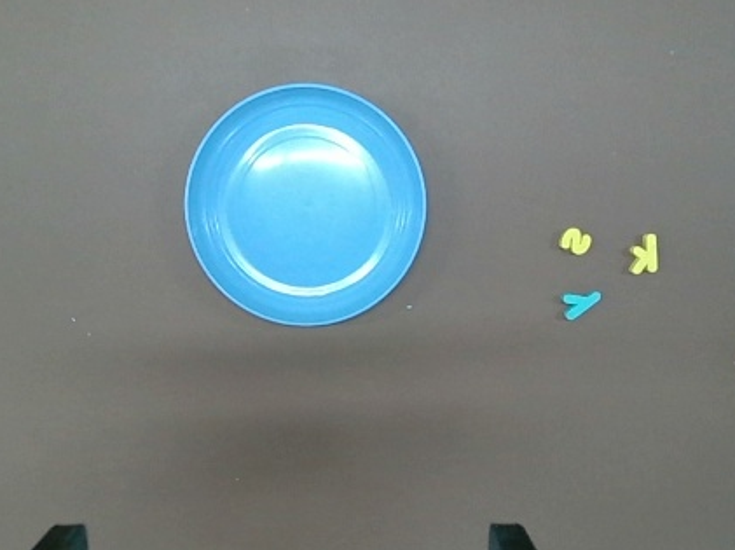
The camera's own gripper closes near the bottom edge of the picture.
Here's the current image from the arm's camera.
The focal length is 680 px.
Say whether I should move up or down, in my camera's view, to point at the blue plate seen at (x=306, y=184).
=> Move the hand up.
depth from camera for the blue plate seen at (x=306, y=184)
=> I'd say 56.4 cm.
